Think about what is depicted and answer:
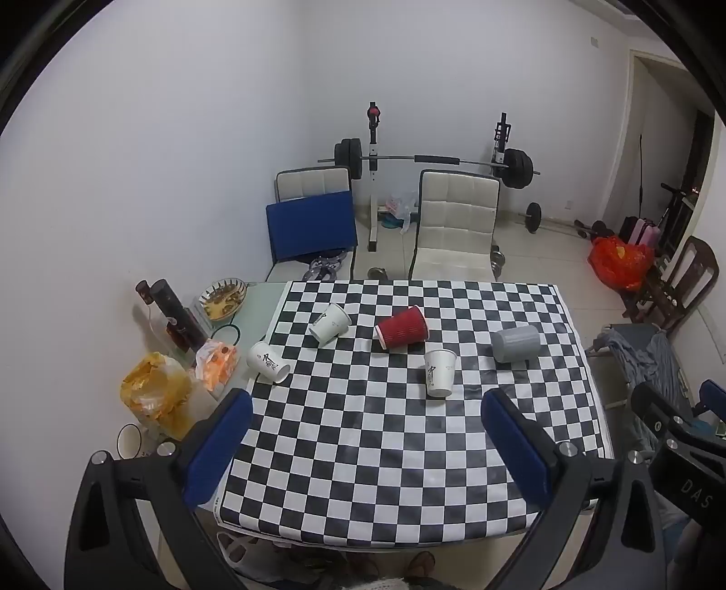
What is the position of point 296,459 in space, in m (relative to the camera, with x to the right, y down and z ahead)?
(-0.140, 0.310, 0.498)

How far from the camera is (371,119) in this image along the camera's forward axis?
165.9 centimetres

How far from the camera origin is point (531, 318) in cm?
70.5

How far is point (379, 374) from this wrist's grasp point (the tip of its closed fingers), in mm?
513

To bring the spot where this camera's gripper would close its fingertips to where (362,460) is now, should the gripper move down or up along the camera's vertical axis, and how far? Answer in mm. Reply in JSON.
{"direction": "down", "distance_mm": 270}

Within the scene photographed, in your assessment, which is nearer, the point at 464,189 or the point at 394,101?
the point at 464,189

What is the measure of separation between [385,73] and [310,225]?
4.658ft

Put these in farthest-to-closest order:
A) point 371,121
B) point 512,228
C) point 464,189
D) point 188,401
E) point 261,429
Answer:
point 512,228, point 371,121, point 464,189, point 261,429, point 188,401

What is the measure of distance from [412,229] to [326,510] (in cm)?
223.0

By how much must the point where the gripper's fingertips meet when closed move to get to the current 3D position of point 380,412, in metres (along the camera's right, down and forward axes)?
(0.034, 0.189, 0.434)

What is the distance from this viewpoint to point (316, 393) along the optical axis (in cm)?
60.2

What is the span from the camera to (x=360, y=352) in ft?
2.202

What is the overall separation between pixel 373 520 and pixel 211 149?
115.7 cm

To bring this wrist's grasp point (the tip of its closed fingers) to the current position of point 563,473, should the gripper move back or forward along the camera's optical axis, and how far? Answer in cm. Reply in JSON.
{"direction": "back", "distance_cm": 7.2}

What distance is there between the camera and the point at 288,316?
764 millimetres

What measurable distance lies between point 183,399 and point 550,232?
10.126 feet

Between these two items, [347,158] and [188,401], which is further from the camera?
[347,158]

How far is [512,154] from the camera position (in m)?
1.661

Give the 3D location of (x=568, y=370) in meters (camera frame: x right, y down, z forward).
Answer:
(0.541, 0.168, 0.581)

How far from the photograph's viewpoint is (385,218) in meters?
2.387

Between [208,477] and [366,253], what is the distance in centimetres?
210.2

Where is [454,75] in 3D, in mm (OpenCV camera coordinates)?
(687, -1781, 1496)

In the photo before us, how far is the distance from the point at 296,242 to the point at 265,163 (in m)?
0.449

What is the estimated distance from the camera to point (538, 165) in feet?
6.458

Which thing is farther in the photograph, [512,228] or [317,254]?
[512,228]

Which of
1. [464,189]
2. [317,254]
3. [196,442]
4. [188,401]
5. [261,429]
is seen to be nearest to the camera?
[196,442]

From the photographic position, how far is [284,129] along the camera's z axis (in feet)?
4.406
